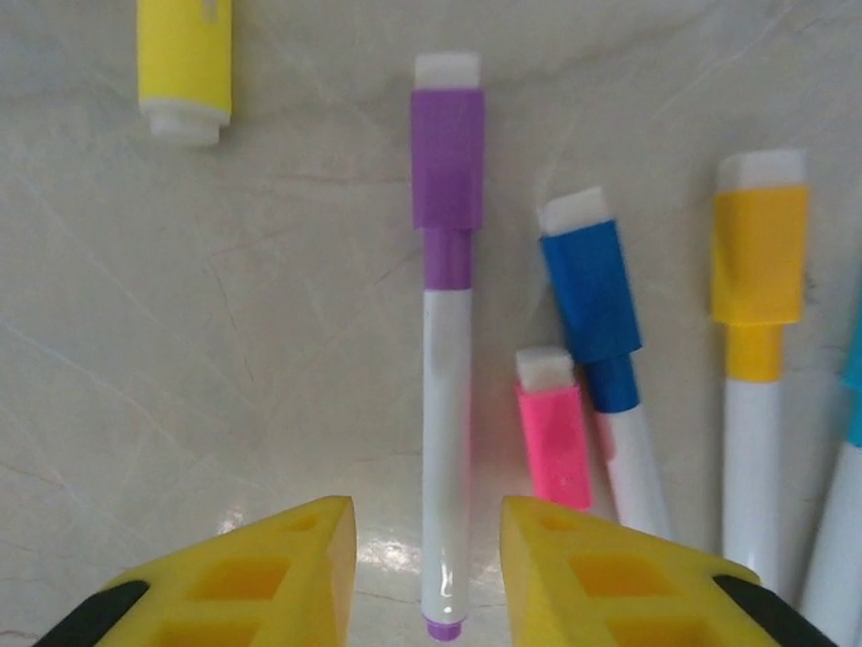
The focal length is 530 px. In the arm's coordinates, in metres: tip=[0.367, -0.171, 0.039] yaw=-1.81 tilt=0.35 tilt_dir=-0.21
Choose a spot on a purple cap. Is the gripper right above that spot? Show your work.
Purple cap: pixel (447, 117)
Going straight down, the gripper lands at: (427, 495)
Gap right in the image ≈ 0.004 m
Gap up in the image ≈ 0.071 m
Image right, in the arm's axes = (cos(yaw), sin(yaw)) = (cos(-1.81), sin(-1.81)) = (-0.237, -0.972)
Image up, in the arm's axes = (-sin(yaw), cos(yaw)) = (0.972, -0.237)
Move = gap right · image right + gap up · image up = 0.004 · (-0.237, -0.972) + 0.071 · (0.972, -0.237) = (0.068, -0.021) m
Goal = tip + move = (0.367, -0.171) + (0.068, -0.021) = (0.435, -0.192) m
Distance to move = √(0.068² + (-0.021)²) = 0.071 m
Lined up (within 0.02 m)? 0.071 ≥ 0.02, so no
